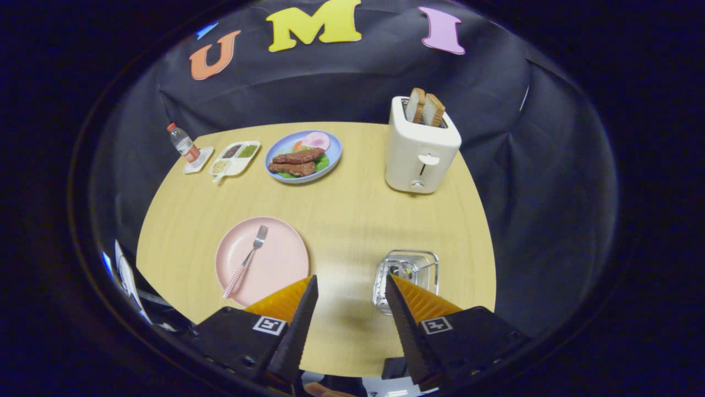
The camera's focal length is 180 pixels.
1. From pixel <420, 301>, how far is the fork at <245, 259>, in inches?
12.9 in
2. In terms of distance to the camera, which is greater: pixel <407, 151> or pixel <276, 193>?
pixel <276, 193>
3. Give me the range from the camera to pixel <420, 301>. Report lengths in inches.
3.6 in
4. What is the depth value of the fork at <245, 259>, in inches?
11.1 in
5. In this image, is pixel <362, 201> over 30 in away from the camera?
no
6. Please report the distance between the lens and pixel <240, 116>. Report lengths in inches.
23.0 in
7. Based on this photo, what's the distance between pixel <362, 201> and pixel <343, 312>, in inches?
10.3 in
8. From the camera, how far is pixel <498, 144>, in inches?
24.3 in
